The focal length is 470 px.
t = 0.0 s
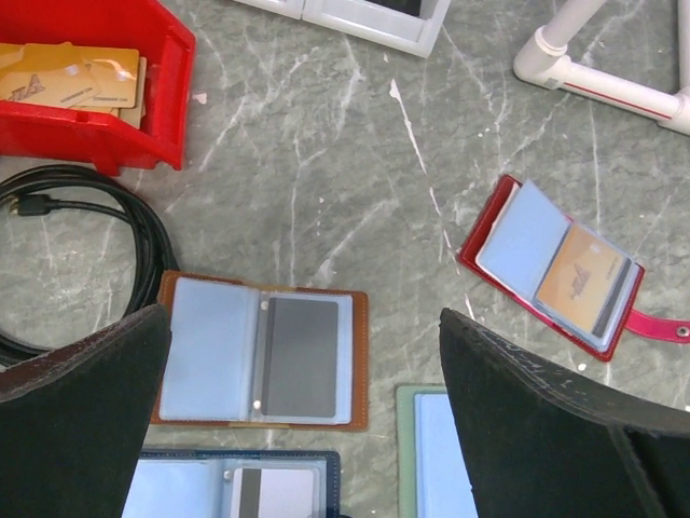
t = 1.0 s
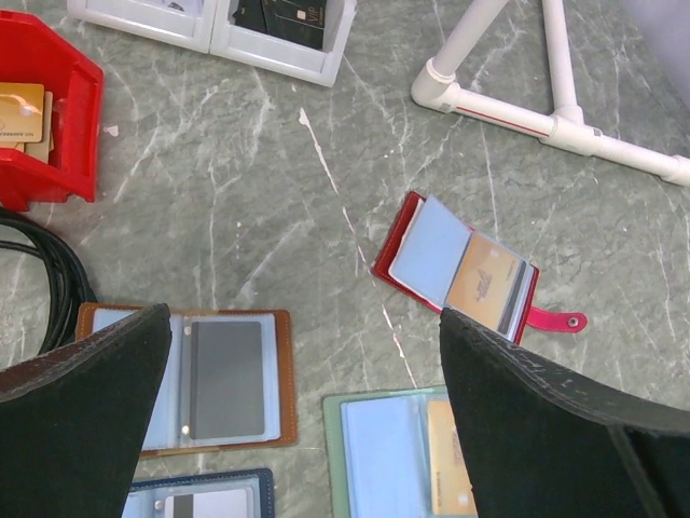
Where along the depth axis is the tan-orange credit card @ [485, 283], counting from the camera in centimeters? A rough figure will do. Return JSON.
{"result_cm": 45}
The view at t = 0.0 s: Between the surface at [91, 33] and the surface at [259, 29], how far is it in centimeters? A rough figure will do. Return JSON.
{"result_cm": 14}
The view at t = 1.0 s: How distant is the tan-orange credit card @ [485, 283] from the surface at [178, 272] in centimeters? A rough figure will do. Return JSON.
{"result_cm": 28}
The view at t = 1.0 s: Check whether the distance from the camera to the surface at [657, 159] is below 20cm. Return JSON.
{"result": false}
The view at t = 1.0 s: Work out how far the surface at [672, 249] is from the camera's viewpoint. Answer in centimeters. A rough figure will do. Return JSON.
{"result_cm": 58}
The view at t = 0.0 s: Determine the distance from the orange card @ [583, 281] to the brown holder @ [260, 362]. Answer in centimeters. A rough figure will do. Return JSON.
{"result_cm": 28}
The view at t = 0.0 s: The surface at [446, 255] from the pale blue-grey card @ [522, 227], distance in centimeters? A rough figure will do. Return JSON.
{"result_cm": 7}
